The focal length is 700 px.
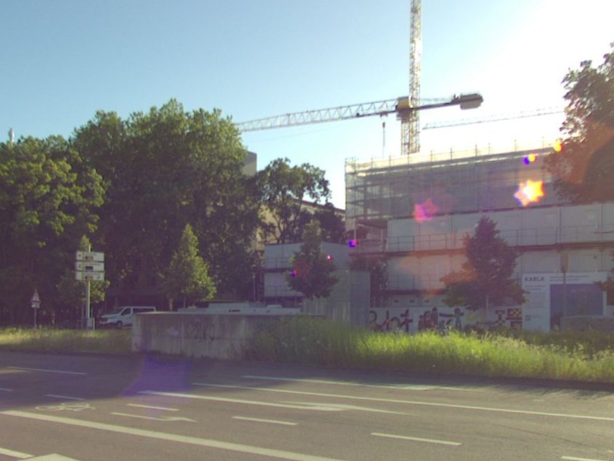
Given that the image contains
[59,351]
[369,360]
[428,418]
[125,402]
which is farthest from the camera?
[59,351]

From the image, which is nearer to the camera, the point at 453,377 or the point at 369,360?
the point at 453,377

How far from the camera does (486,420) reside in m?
8.81

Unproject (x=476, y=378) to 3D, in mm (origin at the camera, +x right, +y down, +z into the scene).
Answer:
(3011, 2593, 12922)

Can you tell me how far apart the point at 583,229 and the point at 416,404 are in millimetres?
41831

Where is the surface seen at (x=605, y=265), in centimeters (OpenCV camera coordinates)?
(1879, 233, 4757)

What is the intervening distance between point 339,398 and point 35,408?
4548 millimetres

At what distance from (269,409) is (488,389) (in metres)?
4.13

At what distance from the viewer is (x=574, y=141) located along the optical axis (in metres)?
64.2

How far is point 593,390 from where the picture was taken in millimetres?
11606

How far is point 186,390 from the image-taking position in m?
11.8

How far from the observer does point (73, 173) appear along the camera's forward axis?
67.5 metres

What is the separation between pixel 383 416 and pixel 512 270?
22.2 m

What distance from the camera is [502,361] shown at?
13279mm

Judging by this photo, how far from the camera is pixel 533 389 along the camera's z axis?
38.8 ft

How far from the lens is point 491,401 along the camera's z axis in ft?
34.6

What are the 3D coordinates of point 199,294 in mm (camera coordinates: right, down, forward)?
(-6268, 3584, 40373)

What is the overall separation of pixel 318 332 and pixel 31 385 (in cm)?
645

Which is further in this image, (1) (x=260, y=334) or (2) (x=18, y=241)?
(2) (x=18, y=241)

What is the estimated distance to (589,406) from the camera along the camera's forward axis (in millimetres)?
9900

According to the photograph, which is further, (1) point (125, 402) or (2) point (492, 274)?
(2) point (492, 274)

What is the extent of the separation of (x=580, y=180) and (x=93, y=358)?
53.7 m

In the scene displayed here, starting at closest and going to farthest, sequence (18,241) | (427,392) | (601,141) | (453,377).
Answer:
(427,392) → (453,377) → (601,141) → (18,241)
